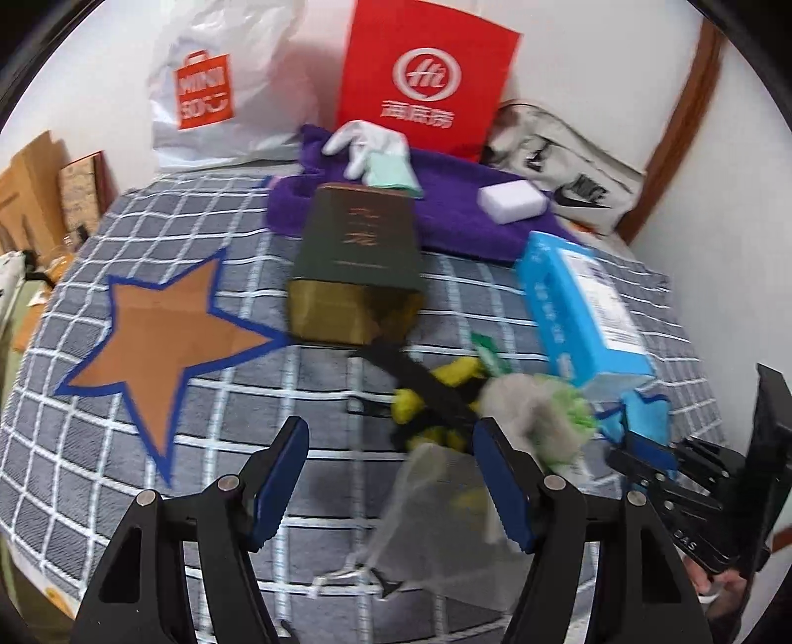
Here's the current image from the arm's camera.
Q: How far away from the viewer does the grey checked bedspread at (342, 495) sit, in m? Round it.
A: Roughly 0.15 meters from the viewpoint.
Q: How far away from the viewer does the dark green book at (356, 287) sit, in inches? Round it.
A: Roughly 6 inches.
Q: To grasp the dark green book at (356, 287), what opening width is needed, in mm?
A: It measures about 73 millimeters.
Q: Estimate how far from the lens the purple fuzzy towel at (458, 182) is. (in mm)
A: 400 millimeters, roughly.
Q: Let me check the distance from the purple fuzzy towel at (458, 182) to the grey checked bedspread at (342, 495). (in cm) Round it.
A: They're about 43 centimeters apart.
